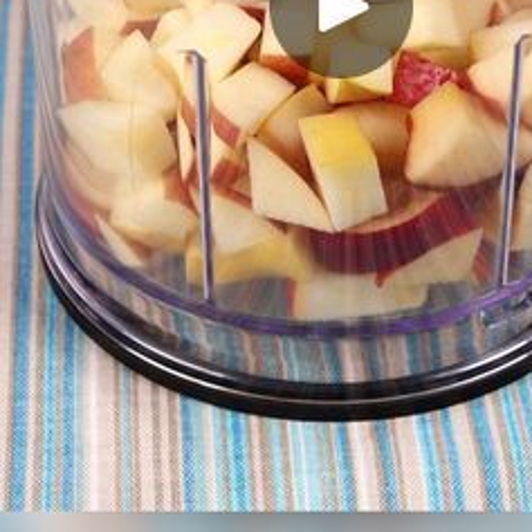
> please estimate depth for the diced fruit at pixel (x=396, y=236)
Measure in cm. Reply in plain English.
Looks like 60 cm.
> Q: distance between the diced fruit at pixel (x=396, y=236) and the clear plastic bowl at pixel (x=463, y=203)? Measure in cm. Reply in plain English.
Looks like 2 cm.
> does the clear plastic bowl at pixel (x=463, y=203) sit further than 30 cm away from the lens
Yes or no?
Yes
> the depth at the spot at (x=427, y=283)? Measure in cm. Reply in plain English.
Looks like 62 cm.
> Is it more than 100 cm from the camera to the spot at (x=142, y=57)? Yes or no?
No
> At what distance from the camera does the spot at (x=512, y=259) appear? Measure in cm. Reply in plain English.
It's roughly 63 cm from the lens.
